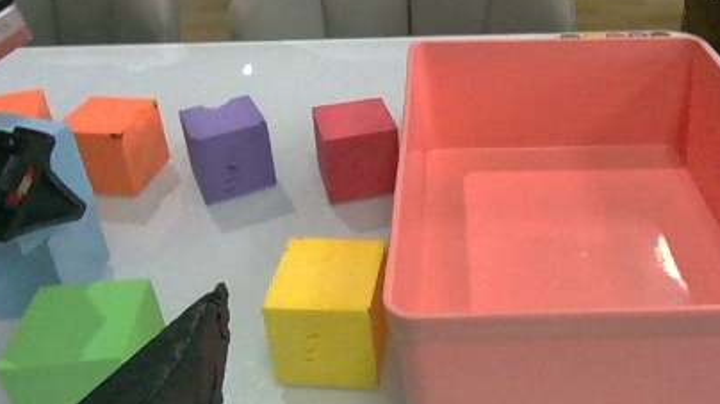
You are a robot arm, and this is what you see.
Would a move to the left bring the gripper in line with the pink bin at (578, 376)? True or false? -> false
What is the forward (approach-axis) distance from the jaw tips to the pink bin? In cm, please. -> 16.3cm
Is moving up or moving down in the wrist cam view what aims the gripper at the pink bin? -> down
